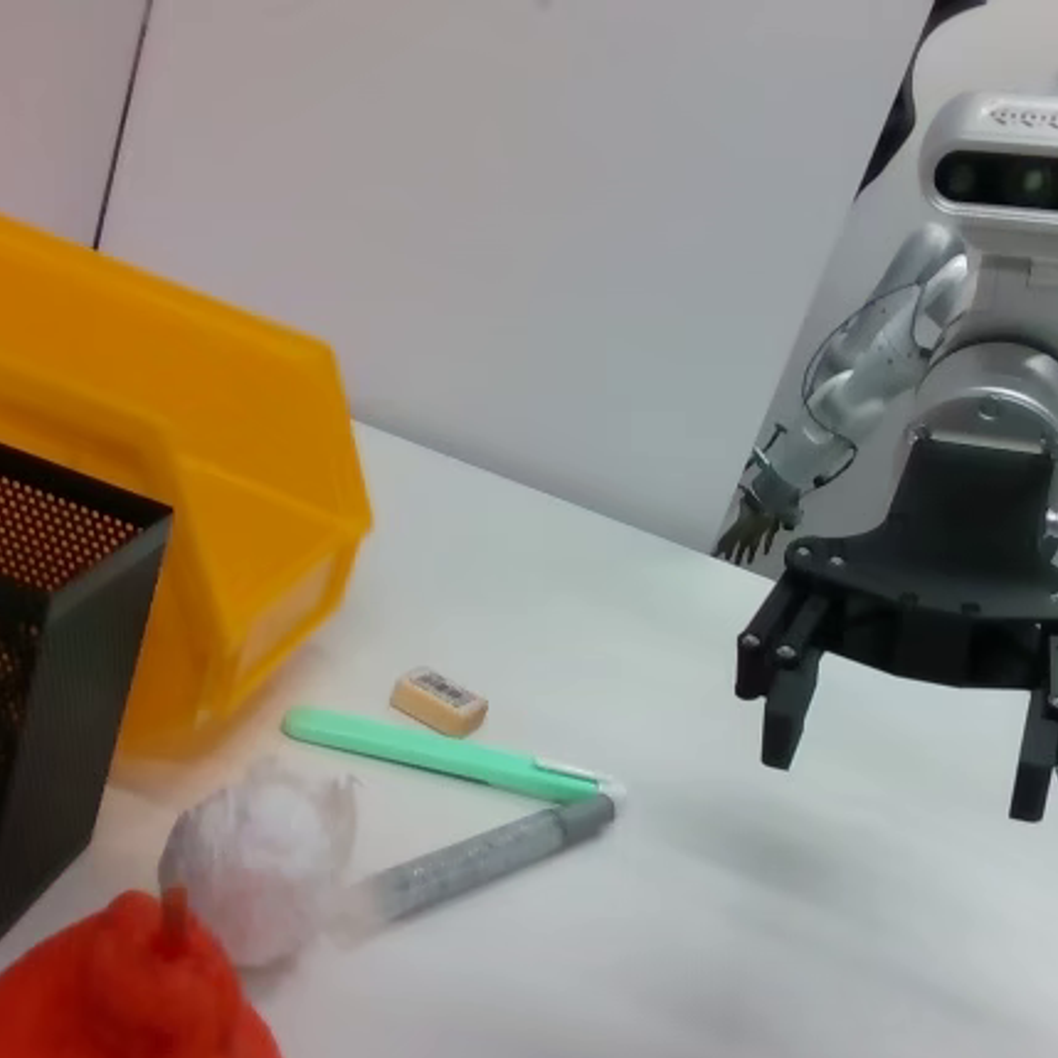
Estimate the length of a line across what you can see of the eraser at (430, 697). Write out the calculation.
Actual span ≈ 3.5 cm
Opposite edges: (397, 681), (478, 722)
Span in pixels = √((478 - 397)² + (722 - 681)²) = 91 px
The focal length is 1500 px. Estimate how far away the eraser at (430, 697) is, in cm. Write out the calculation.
Depth = focal length × actual span / span in pixels = 1500 × 3.5 / 91 = 57.7 cm
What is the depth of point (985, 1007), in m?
0.531
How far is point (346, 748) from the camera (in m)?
0.537
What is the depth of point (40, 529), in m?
0.406
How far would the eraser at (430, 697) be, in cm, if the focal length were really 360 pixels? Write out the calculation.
Depth = focal length × actual span / span in pixels = 360 × 3.5 / 91 = 13.8 cm
